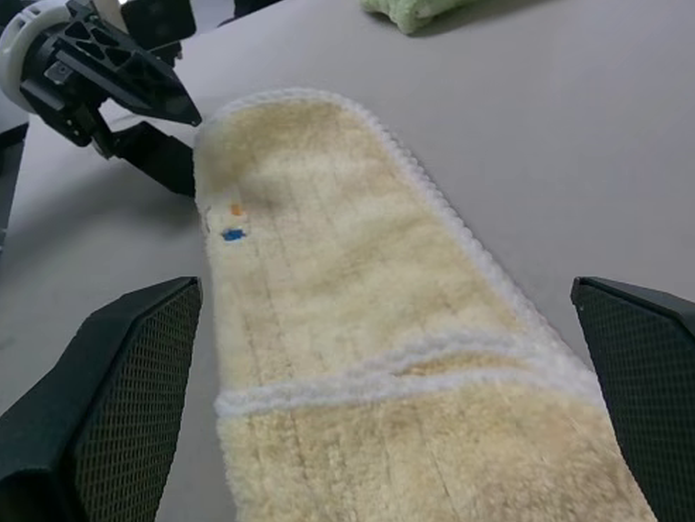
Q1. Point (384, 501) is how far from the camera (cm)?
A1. The depth is 15.5 cm.

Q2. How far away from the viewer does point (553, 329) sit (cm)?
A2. Its depth is about 18.6 cm.

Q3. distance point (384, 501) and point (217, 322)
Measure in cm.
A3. Somewhere around 10.8 cm.

